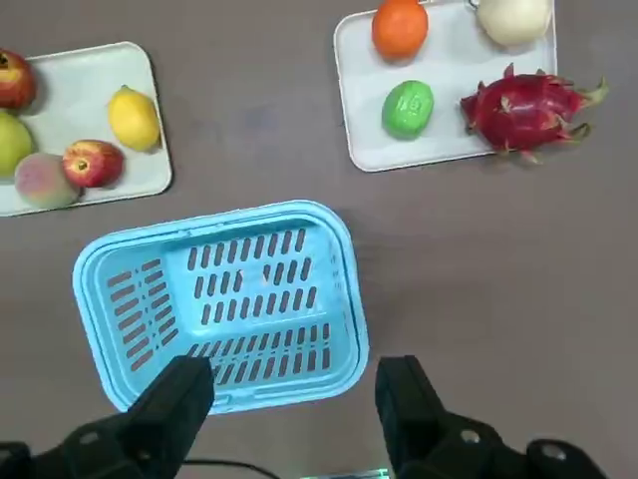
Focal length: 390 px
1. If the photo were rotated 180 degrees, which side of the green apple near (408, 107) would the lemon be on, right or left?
right
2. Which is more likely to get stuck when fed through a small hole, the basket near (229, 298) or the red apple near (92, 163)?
the basket
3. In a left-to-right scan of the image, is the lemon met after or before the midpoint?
before
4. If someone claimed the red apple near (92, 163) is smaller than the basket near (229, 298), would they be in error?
no
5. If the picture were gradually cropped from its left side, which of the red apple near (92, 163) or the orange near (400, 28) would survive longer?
the orange
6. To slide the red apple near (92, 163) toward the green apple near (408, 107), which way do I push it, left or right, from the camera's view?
right
